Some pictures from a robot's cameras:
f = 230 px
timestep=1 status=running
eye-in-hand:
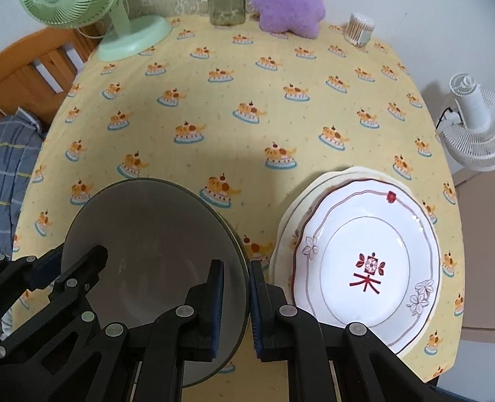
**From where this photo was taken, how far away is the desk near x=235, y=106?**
285mm.

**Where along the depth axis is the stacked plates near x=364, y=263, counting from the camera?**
199mm.

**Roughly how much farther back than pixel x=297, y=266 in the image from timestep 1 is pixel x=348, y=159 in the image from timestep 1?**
93mm.

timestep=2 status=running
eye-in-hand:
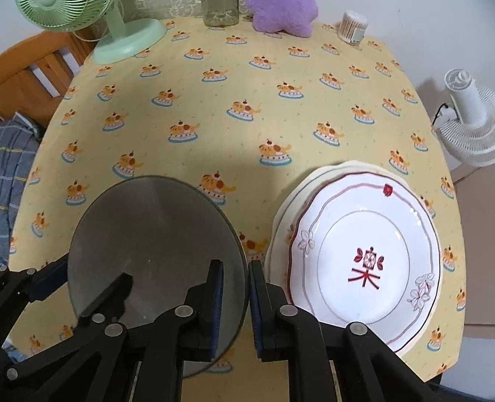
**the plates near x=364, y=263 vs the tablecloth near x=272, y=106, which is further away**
The tablecloth.

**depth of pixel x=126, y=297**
139mm.

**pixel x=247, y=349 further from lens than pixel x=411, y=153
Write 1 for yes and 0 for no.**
0

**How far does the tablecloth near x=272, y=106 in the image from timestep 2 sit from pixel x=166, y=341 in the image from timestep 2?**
292mm.

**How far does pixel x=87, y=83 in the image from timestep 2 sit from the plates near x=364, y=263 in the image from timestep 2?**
513mm.

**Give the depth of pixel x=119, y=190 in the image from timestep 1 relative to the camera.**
128mm.

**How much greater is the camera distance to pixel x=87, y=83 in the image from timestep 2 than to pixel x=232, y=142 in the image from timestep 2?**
42mm.

